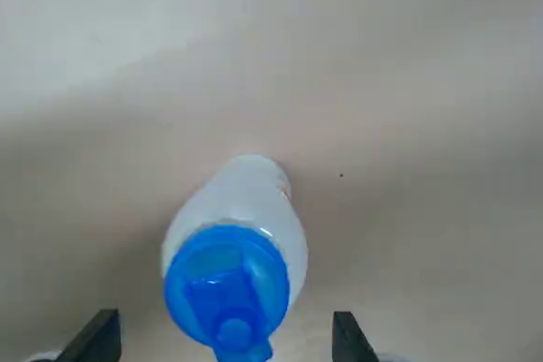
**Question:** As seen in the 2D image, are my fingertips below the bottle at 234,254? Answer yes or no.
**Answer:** Yes.

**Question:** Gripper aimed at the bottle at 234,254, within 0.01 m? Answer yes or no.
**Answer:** No

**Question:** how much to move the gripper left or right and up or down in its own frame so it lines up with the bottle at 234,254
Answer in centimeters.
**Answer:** Go 0.2 cm to the right and 2.2 cm up.

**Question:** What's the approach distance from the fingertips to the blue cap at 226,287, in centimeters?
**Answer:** 1.3 cm in the pointing direction.

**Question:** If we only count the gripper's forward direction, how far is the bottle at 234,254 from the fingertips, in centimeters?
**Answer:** Something like 2.1 cm.

